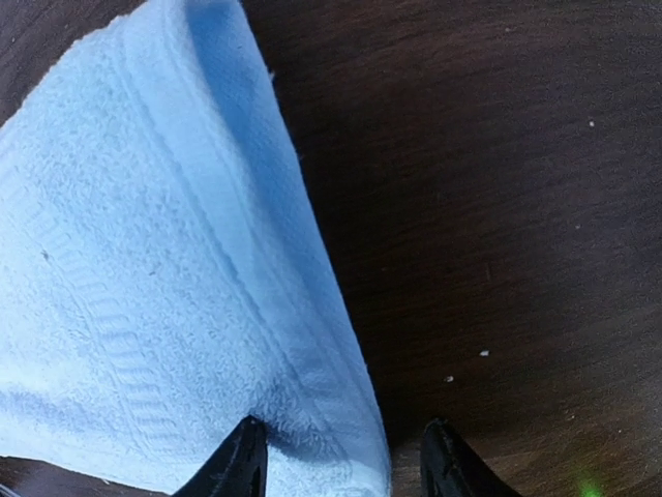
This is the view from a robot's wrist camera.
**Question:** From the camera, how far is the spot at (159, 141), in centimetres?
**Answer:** About 7.2 cm.

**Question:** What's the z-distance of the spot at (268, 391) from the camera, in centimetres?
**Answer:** 8.5 cm or so.

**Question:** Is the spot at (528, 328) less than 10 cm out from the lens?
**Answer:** yep

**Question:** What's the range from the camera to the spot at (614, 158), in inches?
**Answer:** Approximately 2.5 in.

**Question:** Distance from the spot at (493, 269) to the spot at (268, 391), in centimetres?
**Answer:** Straight line: 6.4 cm.

